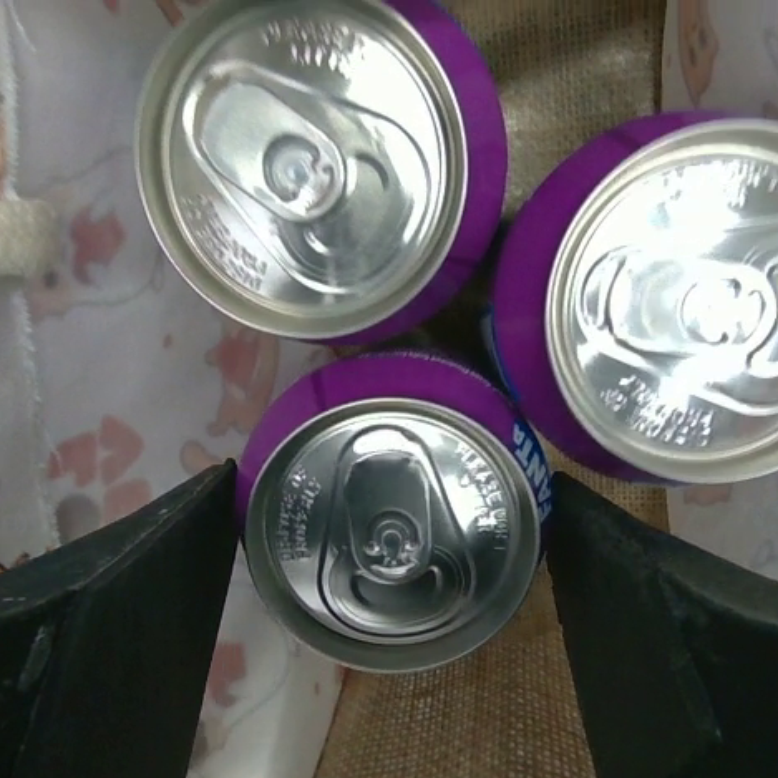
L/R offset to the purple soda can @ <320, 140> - left by 0.4 in
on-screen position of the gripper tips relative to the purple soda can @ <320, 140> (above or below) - below
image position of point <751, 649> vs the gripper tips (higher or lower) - lower
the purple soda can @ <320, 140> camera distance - 4.0 in
